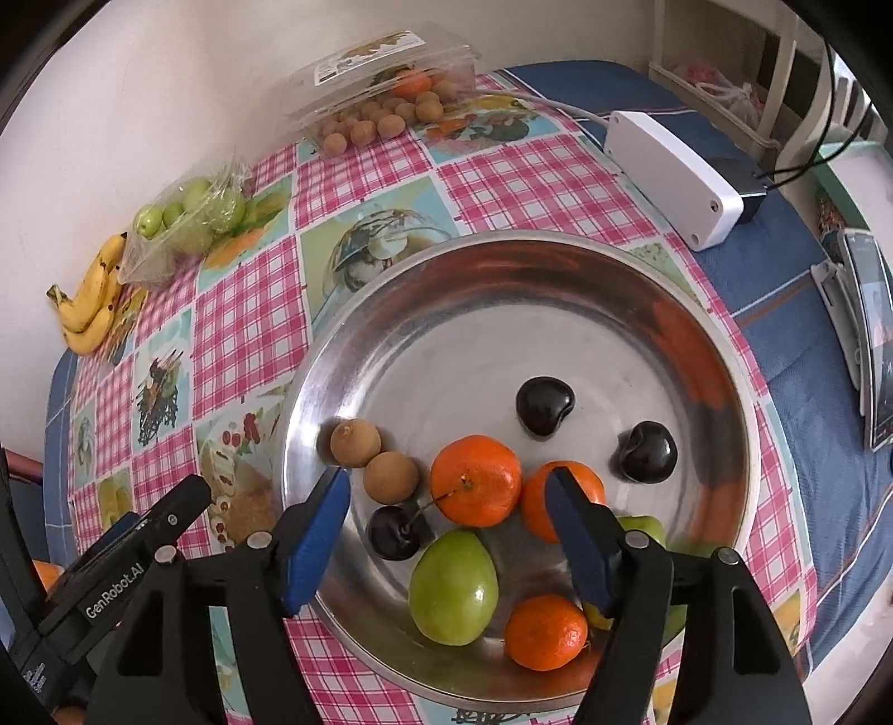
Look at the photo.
**Question:** The metal dish is how far from the camera? Reply in plain English.
**Answer:** Estimated at 19 cm.

**Question:** Can you tell whether the tangerine at column 475, row 474 is broader than 2 cm? Reply YES or NO.
**Answer:** YES

**Question:** What's the range from the camera to the tangerine at column 475, row 474? Reply in plain English.
**Answer:** It's about 13 cm away.

